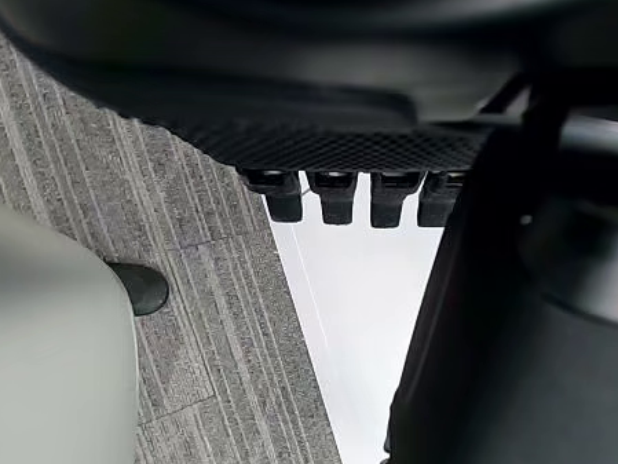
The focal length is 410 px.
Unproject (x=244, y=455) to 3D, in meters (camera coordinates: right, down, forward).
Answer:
(-0.094, 0.319, 0.569)

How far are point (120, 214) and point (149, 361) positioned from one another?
0.643ft

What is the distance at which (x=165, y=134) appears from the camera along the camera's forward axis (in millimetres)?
615

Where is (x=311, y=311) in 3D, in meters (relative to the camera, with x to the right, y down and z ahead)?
(0.004, 0.112, 0.572)

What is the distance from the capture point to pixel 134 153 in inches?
23.57

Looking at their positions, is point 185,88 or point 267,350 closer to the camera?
point 185,88

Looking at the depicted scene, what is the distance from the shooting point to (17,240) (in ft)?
0.472

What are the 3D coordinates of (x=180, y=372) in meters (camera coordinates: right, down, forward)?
(-0.173, 0.192, 0.566)

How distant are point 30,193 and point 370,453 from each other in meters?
0.530

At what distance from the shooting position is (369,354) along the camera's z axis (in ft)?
1.427

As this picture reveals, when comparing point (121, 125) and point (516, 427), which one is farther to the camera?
point (121, 125)

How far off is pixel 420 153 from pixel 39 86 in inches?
24.76

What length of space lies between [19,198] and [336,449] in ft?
1.780

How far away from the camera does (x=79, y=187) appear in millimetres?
571

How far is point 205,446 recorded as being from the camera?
1.825 feet

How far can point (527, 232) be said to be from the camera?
0.121ft

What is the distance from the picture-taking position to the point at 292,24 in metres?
0.046

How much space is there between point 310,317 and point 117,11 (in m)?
0.550

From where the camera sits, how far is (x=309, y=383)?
618 mm

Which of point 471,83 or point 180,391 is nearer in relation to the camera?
point 471,83

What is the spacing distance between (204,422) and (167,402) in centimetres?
5.6
